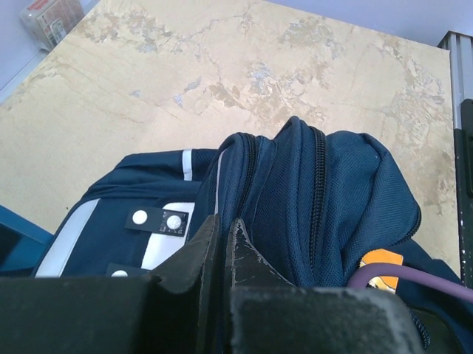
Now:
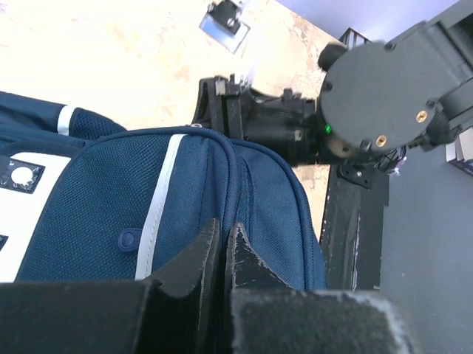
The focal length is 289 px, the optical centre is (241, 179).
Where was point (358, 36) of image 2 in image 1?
[461, 37]
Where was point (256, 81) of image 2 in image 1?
[353, 109]
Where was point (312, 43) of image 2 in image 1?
[407, 57]
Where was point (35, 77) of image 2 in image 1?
[163, 142]
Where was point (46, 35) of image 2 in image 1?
[168, 107]
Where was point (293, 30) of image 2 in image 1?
[384, 50]
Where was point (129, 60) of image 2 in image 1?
[234, 113]
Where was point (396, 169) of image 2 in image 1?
out of view
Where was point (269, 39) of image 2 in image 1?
[360, 65]
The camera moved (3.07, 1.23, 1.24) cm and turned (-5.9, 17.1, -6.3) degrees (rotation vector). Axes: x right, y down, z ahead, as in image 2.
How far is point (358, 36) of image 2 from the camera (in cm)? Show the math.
In image 1: (461, 37)
Lens distortion: small
Without the rotation = (461, 37) rotated by (5.9, -17.1, 6.3) degrees = (367, 44)
Shift in x = 367 - 358 = 9 px, too small to triangulate
Estimated depth ≈ 66.5 cm
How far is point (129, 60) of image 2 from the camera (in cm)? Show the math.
In image 1: (234, 113)
Lens distortion: small
Without the rotation = (234, 113) rotated by (5.9, -17.1, 6.3) degrees = (153, 71)
Shift in x = 153 - 129 = 24 px
Pixels from centre = 153 - 241 = -88 px
Depth = (focal length · move right - pixels from centre · move ahead) / shift = (289 · 3.07 - (-88) · 1.24) / 24 = (887.23 - (-109.12)) / 24 = 996.35 / 24 = 41.5 cm
